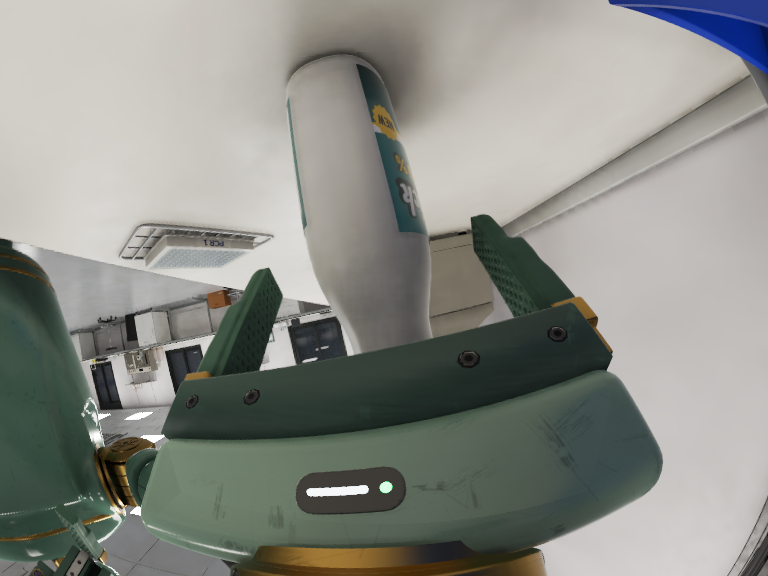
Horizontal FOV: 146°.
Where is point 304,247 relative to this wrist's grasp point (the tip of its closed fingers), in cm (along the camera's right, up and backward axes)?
(-12.8, 5.3, -34.4)

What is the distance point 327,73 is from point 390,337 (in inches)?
4.78

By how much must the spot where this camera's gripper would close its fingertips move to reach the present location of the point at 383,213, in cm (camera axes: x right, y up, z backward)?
(0.7, 1.2, 4.4)

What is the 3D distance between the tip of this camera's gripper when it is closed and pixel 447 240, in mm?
514

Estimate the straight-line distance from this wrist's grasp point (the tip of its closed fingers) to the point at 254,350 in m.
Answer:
0.07

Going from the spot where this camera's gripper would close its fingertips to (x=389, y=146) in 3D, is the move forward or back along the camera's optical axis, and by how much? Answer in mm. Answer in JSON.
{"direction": "back", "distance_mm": 37}

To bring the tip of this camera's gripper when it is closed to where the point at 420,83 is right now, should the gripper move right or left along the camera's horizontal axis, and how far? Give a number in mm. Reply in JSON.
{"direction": "right", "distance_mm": 29}

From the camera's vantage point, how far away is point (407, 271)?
4.48 inches

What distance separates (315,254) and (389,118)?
0.07 m

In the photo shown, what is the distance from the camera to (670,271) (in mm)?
266

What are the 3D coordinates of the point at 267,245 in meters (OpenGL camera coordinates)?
(-0.175, 0.064, -0.426)

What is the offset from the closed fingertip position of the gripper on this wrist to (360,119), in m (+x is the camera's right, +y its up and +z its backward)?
(-0.003, 0.054, 0.042)

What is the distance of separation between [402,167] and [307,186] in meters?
0.04

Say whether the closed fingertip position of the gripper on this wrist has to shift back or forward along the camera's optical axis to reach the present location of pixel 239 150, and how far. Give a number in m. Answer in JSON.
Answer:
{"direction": "forward", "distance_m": 0.025}

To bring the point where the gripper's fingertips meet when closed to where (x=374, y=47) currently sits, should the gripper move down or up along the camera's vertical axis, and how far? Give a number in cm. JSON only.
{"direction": "up", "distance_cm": 10.5}

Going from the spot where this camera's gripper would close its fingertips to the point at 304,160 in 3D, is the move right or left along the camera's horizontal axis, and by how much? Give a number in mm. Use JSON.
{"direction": "left", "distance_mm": 26}

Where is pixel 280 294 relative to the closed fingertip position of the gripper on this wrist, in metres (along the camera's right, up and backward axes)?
(-0.049, -0.019, -0.004)

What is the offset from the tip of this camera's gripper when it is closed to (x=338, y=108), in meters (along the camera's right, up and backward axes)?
(-0.012, 0.060, 0.042)

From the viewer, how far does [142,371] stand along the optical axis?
5619 millimetres

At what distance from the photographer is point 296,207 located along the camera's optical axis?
1.025ft
